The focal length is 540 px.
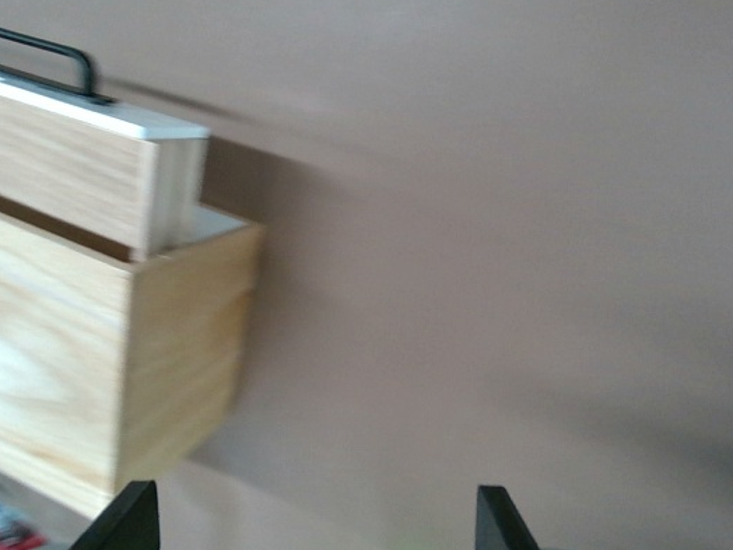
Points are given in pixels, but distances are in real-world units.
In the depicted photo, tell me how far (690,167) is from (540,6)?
6.99 inches

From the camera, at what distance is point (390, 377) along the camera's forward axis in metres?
0.578

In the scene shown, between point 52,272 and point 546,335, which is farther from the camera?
point 546,335

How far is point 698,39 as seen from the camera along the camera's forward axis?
1.375 ft

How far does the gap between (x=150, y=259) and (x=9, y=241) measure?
0.113 meters

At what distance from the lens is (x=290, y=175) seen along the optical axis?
554 mm

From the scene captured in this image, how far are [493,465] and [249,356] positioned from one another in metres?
0.298

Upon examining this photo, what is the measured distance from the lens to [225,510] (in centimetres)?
70.9

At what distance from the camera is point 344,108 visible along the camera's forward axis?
51.8 centimetres

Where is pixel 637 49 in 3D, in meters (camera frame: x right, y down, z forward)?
(0.212, -0.177, 0.433)

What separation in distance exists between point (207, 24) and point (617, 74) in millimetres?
381

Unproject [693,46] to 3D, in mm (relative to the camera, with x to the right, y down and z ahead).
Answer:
(249, -174, 422)

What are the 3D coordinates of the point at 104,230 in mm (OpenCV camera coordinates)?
(-236, -40, 483)

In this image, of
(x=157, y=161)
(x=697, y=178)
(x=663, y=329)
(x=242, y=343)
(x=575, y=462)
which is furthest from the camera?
(x=242, y=343)

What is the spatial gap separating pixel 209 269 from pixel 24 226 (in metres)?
0.150

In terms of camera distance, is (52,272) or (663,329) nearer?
(52,272)

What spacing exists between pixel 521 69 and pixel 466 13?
0.066m

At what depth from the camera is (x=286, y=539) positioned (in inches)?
27.12

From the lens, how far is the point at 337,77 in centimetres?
51.2

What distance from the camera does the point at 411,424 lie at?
585 mm

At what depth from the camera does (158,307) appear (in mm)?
438

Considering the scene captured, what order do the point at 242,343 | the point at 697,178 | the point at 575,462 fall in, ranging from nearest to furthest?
the point at 697,178
the point at 575,462
the point at 242,343
